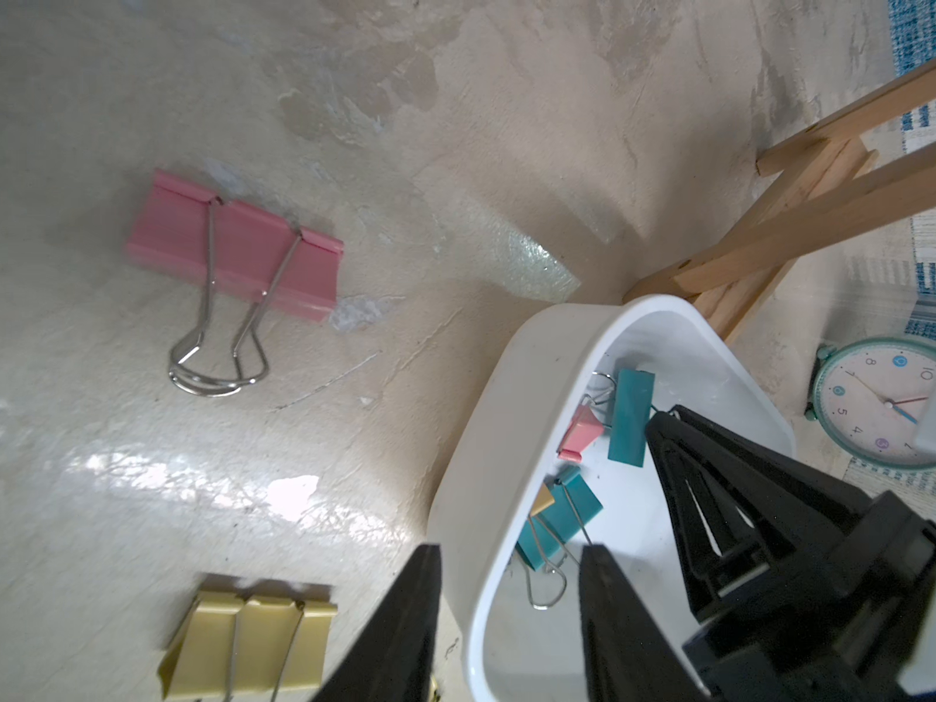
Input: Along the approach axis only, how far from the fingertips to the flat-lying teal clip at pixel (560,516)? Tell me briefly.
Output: 86 millimetres more.
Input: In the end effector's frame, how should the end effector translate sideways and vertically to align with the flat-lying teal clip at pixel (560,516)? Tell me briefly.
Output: The gripper should go 25 millimetres right and 86 millimetres down.
